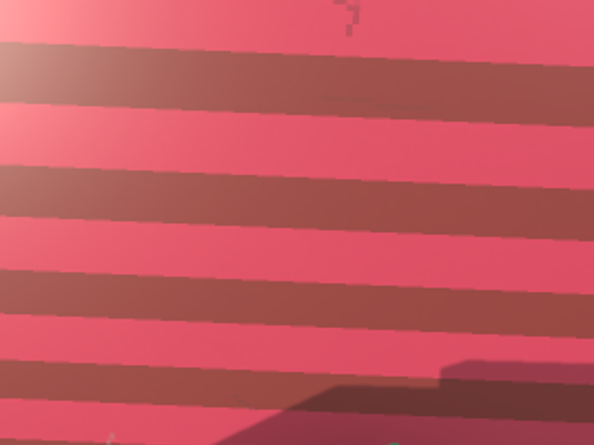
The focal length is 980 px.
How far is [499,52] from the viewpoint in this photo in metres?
0.103

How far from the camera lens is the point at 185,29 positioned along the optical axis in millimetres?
104

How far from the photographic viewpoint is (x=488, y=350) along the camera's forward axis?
123 mm

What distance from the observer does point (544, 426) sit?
0.128 metres

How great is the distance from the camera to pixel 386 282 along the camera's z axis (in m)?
0.118

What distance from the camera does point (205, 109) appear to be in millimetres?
109

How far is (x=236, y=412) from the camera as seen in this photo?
0.131 metres
